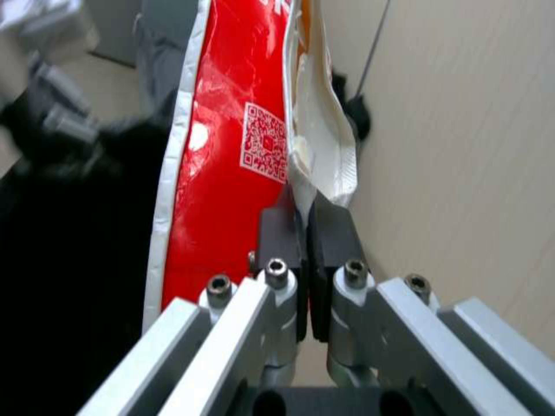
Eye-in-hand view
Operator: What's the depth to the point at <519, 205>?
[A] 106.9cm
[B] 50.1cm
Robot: [B]
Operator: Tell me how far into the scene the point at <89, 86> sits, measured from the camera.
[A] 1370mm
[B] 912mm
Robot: [A]
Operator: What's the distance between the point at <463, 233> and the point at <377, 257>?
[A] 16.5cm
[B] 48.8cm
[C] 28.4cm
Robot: [C]
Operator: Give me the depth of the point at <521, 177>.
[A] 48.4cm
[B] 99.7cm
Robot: [A]
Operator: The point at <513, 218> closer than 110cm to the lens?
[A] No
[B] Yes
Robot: [B]
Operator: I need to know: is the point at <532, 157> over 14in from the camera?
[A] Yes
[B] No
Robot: [A]
